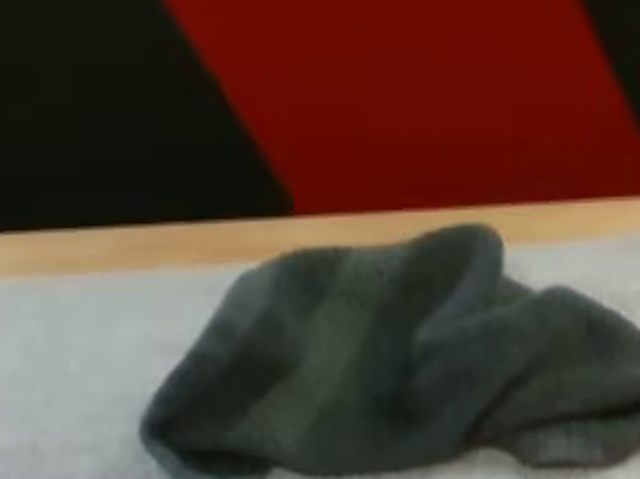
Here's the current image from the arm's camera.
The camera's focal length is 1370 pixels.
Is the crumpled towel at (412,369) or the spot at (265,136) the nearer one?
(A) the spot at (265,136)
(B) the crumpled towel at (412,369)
B
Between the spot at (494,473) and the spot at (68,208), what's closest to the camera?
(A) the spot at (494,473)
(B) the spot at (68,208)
A
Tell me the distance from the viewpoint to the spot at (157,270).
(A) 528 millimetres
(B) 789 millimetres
B
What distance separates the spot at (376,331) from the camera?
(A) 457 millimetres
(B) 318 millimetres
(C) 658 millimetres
C
